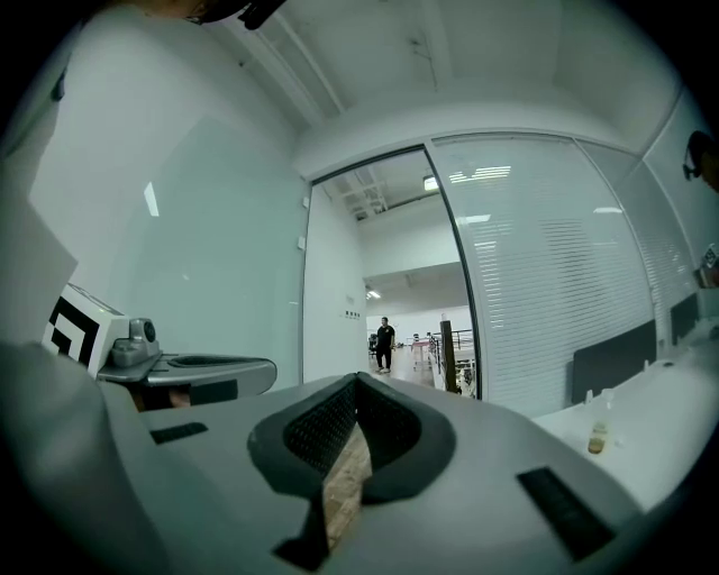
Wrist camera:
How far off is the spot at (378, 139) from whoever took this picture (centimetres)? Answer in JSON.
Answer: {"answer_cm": 106.4}
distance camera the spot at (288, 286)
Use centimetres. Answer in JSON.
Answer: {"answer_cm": 103.7}
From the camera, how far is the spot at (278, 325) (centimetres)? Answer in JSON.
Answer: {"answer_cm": 99.9}
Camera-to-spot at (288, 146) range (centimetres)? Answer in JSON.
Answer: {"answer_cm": 141.7}
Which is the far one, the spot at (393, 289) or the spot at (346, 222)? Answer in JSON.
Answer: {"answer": "spot at (393, 289)"}
